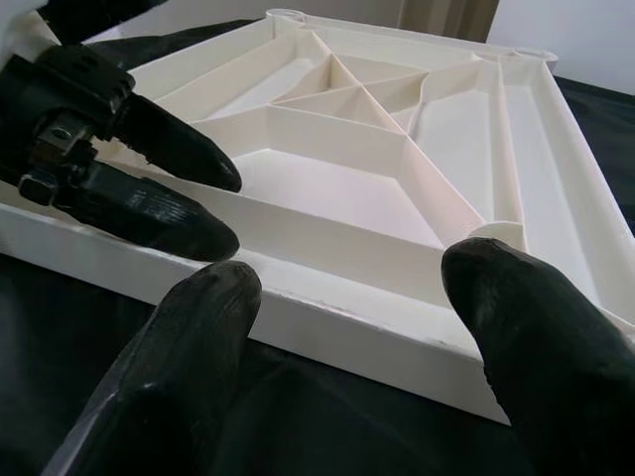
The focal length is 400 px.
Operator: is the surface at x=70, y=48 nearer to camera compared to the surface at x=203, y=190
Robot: yep
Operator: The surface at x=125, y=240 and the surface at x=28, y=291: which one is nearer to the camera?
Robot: the surface at x=125, y=240
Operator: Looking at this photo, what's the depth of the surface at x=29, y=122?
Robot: about 0.130 metres
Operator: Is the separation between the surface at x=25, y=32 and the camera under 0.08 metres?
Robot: nope
